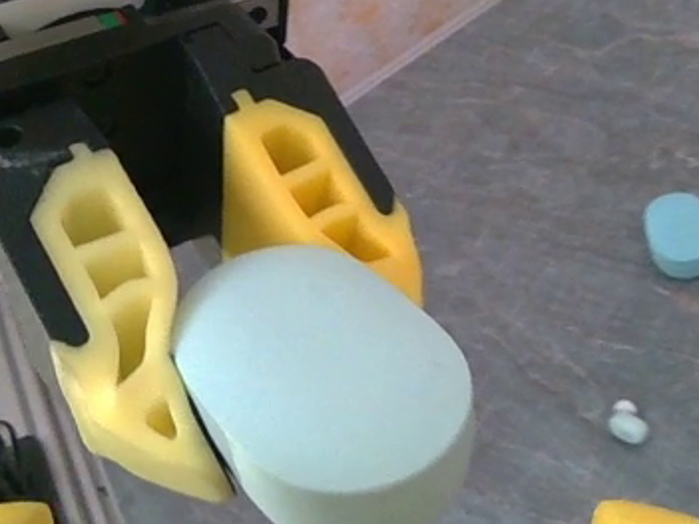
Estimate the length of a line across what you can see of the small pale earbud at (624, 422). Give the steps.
Actual size ~ 2.7 cm
Opposite edges: (613, 403), (638, 444)
Apparent size = sqrt((638 - 613)**2 + (444 - 403)**2) = 48 px
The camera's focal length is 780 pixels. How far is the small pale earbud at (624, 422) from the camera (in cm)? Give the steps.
Distance from the camera = focal length * actual size / apparent size = 780 * 2.7 / 48 = 43.9 cm
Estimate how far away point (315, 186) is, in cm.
16.1
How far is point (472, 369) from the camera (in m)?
0.525
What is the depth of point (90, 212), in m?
0.144
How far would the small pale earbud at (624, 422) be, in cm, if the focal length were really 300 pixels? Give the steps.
Distance from the camera = focal length * actual size / apparent size = 300 * 2.7 / 48 = 16.9 cm
